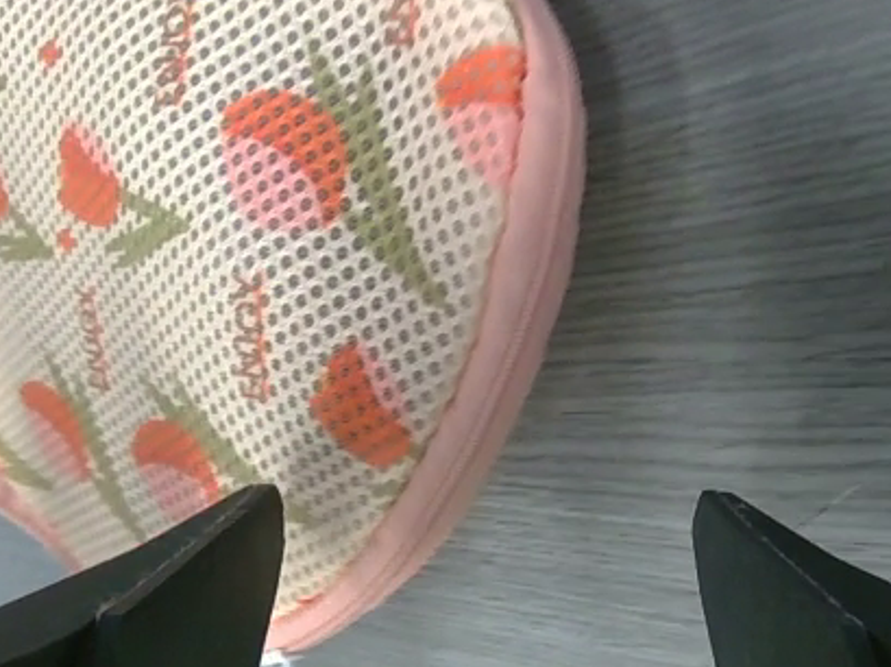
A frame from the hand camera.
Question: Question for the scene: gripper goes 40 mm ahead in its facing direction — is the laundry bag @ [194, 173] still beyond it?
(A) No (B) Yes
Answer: B

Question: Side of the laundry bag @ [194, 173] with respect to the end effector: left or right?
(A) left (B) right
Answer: A

